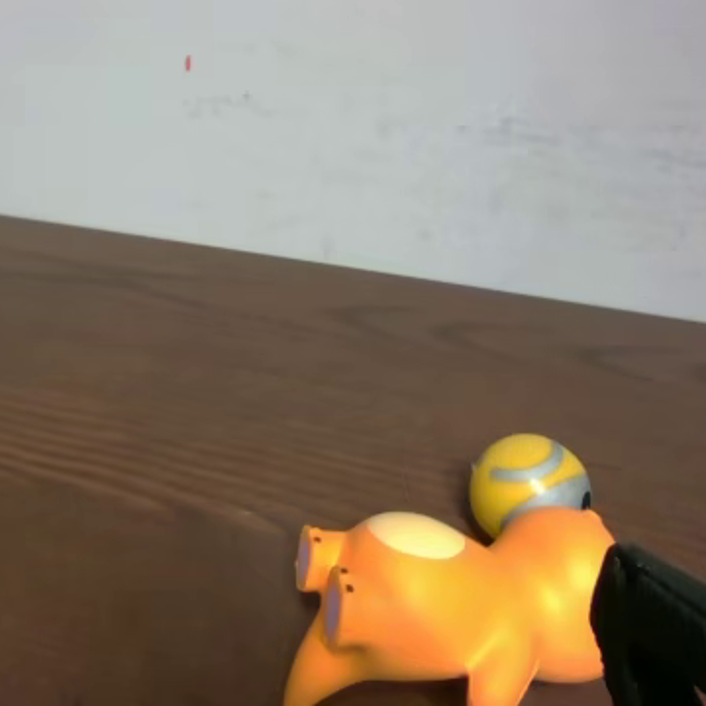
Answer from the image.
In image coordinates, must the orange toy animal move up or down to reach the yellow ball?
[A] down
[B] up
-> [B] up
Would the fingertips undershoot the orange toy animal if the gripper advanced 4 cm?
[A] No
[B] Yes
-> [B] Yes
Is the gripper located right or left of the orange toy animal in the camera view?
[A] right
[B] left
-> [B] left
